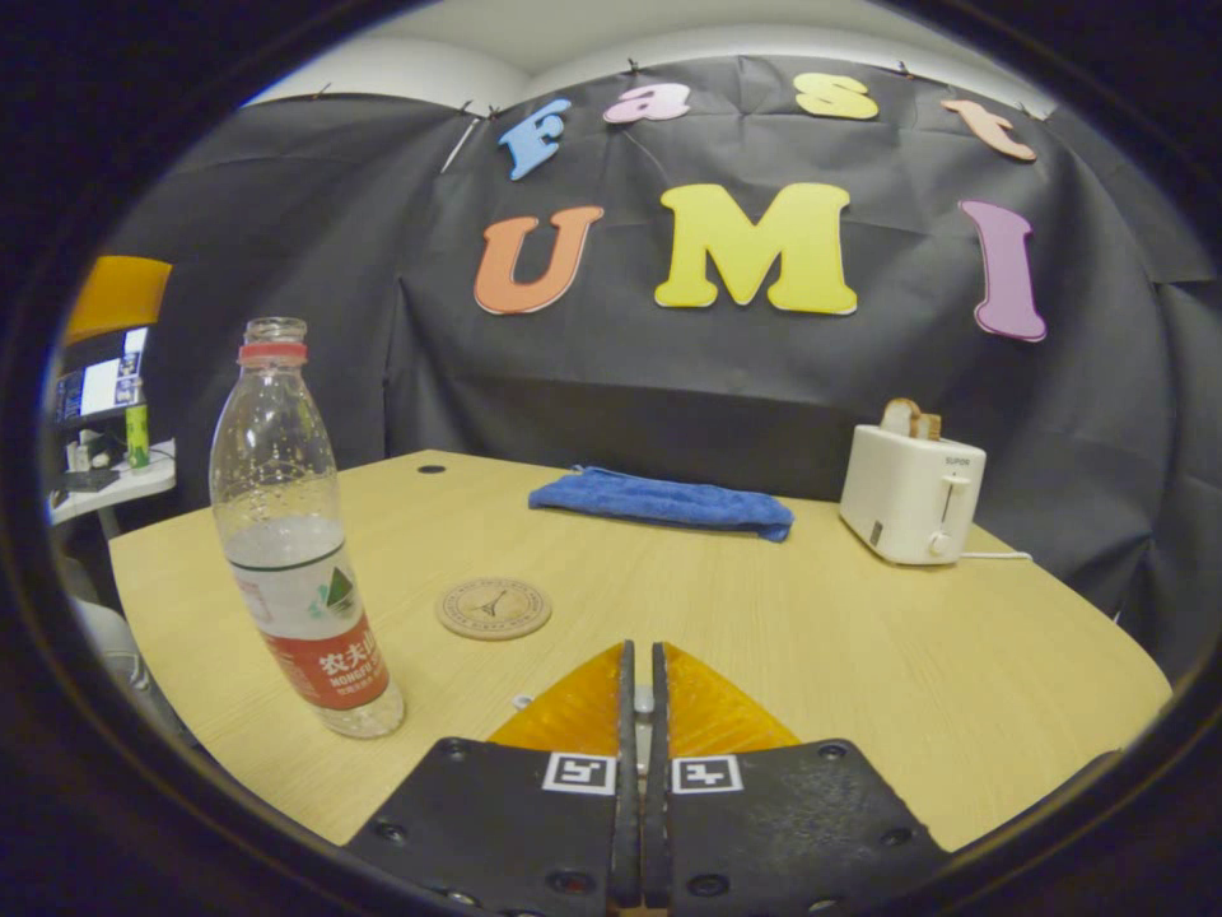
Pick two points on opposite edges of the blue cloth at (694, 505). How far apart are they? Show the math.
Real size ≈ 35.1 cm
Edges: (545, 485), (794, 520)
Apparent size = √((794 - 545)² + (520 - 485)²) = 251 px
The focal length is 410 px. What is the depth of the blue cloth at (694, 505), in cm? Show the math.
Distance = focal length × real size / apparent size = 410 × 35.1 / 251 = 57.3 cm
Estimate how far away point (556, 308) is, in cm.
74.1
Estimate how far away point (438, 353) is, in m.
0.84
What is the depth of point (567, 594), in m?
0.32
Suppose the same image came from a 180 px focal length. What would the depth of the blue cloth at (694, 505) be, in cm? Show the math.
Distance = focal length × real size / apparent size = 180 × 35.1 / 251 = 25.2 cm
